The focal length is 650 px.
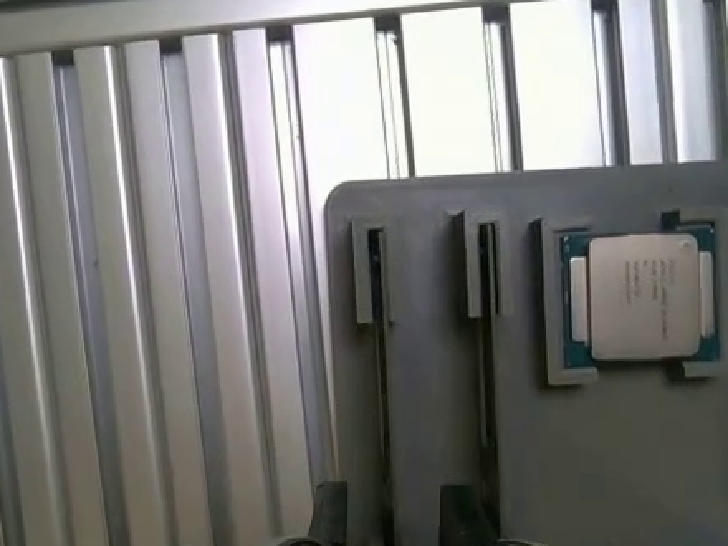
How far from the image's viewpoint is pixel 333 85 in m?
0.247

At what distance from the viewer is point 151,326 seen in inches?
9.59

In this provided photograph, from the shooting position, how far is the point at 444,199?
0.238 m

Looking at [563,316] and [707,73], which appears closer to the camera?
[563,316]

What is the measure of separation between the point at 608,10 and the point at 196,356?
0.662 ft

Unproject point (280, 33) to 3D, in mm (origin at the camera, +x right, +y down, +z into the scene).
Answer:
(-31, -89, 249)

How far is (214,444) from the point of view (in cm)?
24.2

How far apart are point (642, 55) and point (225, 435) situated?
211 millimetres

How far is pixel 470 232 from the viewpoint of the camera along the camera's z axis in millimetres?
217

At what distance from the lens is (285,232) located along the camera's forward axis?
0.245 meters

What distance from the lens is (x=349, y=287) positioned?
0.775ft

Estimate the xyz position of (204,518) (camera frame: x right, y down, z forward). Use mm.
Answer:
(-61, 94, 240)

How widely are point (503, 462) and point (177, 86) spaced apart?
7.30 inches

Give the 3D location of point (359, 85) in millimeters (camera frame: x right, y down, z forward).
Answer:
(-2, -69, 247)

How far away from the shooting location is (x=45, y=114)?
24.5 centimetres

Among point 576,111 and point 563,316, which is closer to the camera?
point 563,316

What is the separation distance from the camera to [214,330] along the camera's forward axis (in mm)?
244

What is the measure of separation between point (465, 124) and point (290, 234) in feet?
0.251

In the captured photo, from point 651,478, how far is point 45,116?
0.860ft

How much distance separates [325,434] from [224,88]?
135 millimetres

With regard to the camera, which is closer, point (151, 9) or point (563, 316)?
point (563, 316)
